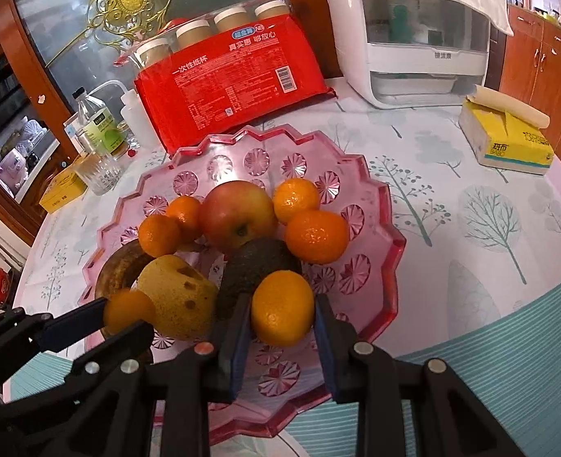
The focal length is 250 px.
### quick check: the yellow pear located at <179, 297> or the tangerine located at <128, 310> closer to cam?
Of the tangerine located at <128, 310> and the yellow pear located at <179, 297>, the one nearer the lens is the tangerine.

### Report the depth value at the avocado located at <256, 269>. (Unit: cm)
The avocado located at <256, 269> appears at a camera distance of 16.4 centimeters.

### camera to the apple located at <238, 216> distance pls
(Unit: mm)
From the lens, the apple located at <238, 216> is about 198 millimeters away.

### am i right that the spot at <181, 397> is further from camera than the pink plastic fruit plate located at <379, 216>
no

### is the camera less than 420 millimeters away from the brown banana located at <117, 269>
yes

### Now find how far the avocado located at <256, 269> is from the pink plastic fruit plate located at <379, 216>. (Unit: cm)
The pink plastic fruit plate located at <379, 216> and the avocado located at <256, 269> sit about 9.0 centimeters from each other.

